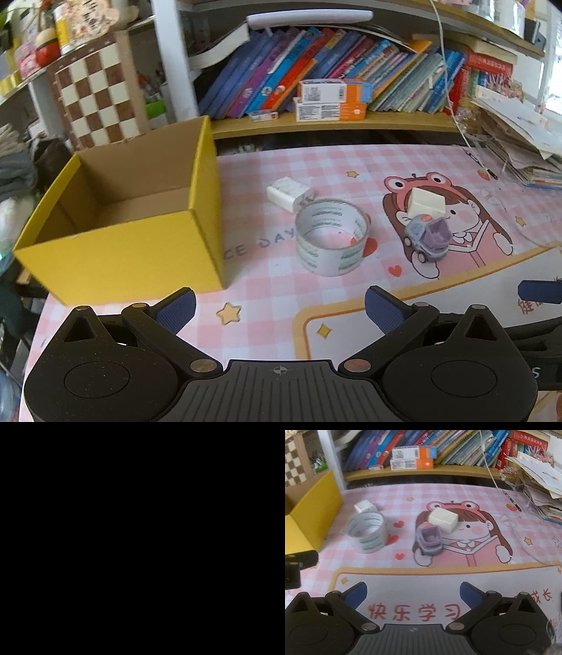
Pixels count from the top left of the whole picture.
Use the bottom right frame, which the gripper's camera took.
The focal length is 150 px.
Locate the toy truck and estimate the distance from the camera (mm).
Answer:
[430,539], 259 mm

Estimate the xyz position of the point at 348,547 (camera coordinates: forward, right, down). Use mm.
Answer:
(287, -157, 10)

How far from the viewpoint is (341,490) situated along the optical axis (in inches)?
18.79

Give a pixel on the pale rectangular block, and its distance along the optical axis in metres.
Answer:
(444,520), 0.296 metres

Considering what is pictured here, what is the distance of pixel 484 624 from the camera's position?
5.5 cm

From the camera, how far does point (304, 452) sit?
0.29 meters

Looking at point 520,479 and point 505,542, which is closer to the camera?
point 505,542

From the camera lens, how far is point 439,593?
221 millimetres

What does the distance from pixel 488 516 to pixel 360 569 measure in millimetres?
318

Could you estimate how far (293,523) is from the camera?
0.672 ft

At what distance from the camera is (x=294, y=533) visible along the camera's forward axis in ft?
0.73

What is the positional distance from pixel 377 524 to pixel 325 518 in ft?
0.48

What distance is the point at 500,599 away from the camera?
78mm

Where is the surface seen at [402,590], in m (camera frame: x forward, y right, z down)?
(0.224, -0.033, 0.076)

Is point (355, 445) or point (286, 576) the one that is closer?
point (286, 576)

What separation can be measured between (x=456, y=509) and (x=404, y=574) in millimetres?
221

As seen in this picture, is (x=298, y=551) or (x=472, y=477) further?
(x=472, y=477)

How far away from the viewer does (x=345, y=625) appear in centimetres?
5.0

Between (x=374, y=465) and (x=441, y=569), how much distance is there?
0.47 meters
